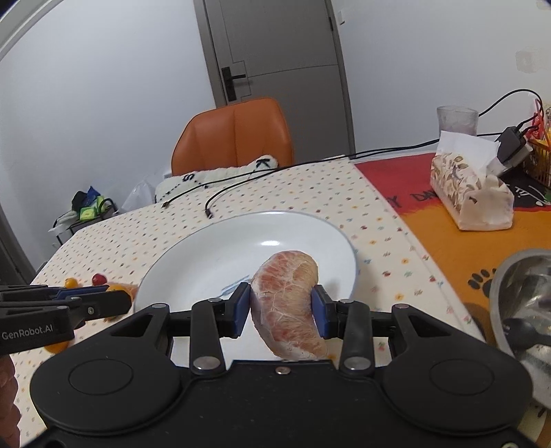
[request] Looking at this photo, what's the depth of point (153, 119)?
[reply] 1495 mm
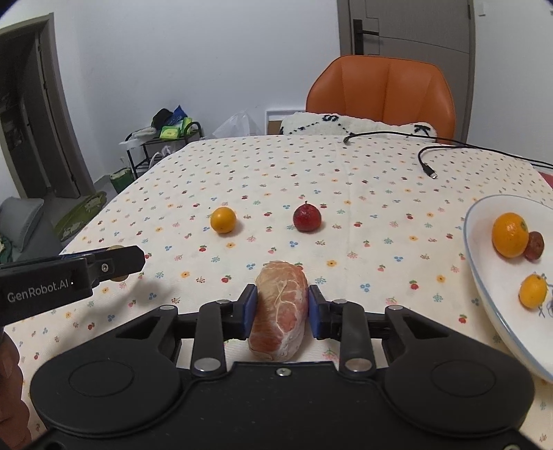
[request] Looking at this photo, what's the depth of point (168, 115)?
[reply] 1587 mm
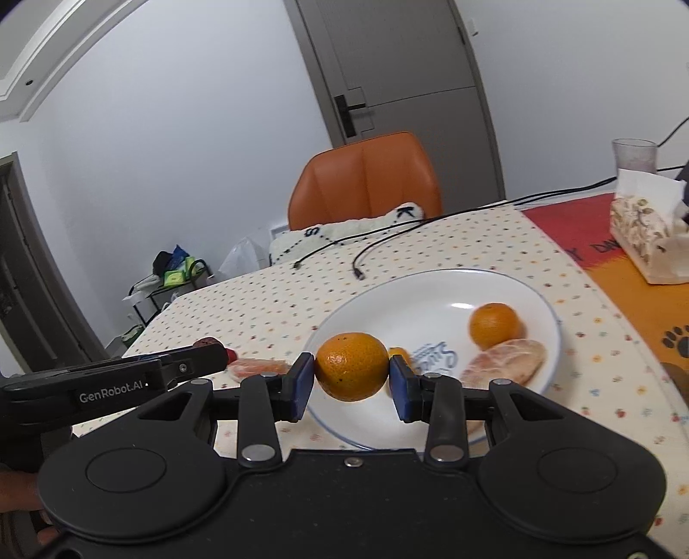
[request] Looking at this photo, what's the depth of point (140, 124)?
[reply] 1521 mm
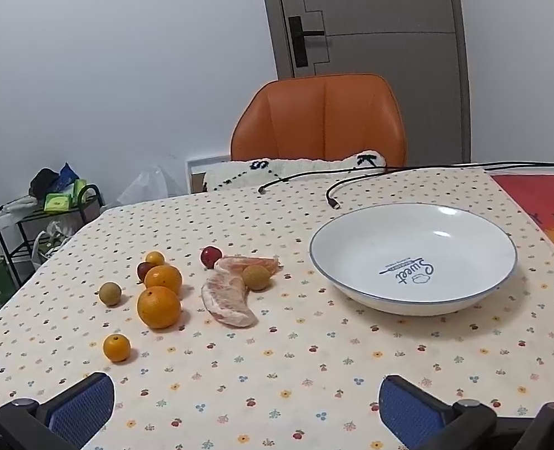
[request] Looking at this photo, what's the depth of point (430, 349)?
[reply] 305 mm
